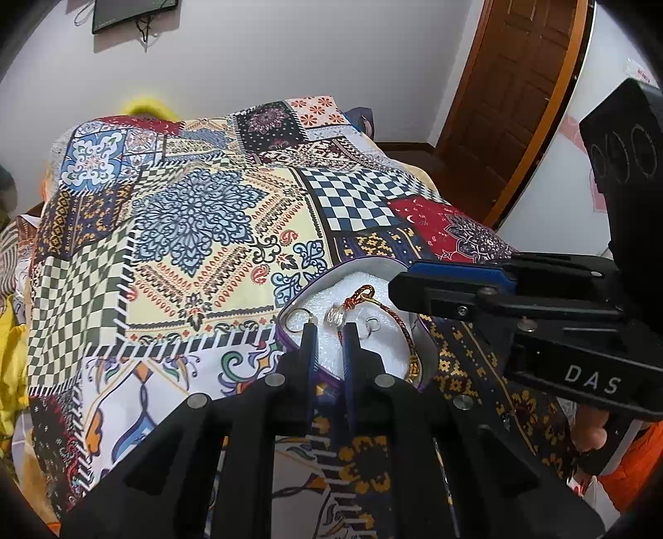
How far back from the lens is the spot at pixel 249,389?
1. 3 cm
2. 7 cm
2
How far does the camera sit from the purple-rimmed tin at 315,284?
1. 34 cm
2. 11 cm
3. 16 cm
4. 23 cm
3
Out of the wooden door at 510,95 and the patchwork bedspread at 199,216, which one is the farther away?
1. the patchwork bedspread
2. the wooden door
2
